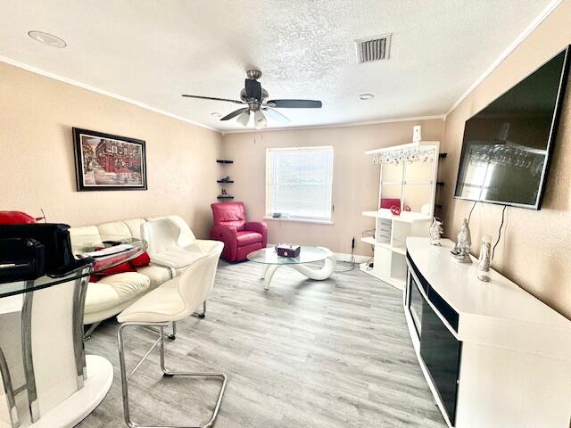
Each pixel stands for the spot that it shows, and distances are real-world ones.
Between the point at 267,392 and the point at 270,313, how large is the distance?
1010 millimetres

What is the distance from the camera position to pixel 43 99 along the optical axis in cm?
246

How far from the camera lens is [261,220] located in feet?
16.7

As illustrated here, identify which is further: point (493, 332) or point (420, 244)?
point (420, 244)

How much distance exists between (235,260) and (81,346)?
2.71m

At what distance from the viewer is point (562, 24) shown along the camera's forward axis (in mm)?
1357

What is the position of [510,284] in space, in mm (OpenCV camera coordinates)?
(1438, 453, 1538)

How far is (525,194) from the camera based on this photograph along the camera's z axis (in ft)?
4.68

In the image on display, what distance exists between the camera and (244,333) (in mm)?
2270

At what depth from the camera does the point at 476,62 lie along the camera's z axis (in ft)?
6.94

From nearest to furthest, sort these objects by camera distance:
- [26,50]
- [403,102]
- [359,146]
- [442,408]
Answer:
[442,408] → [26,50] → [403,102] → [359,146]

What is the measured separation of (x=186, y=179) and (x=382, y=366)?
3.96m

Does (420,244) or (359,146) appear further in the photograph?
(359,146)

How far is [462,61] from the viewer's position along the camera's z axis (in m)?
2.11

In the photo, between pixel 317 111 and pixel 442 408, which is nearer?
pixel 442 408

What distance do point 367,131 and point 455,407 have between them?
3874 millimetres

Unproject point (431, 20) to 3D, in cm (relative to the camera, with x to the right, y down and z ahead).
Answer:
(97, -129, 160)

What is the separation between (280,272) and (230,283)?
2.68 feet

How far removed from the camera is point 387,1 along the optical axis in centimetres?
144

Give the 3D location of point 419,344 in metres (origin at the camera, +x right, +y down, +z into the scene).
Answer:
(1.01, 0.98, 1.81)

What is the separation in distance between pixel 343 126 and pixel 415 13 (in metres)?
2.83

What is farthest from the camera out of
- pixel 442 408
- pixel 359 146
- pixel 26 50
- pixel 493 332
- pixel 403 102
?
pixel 359 146

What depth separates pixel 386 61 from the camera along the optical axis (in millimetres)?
2143
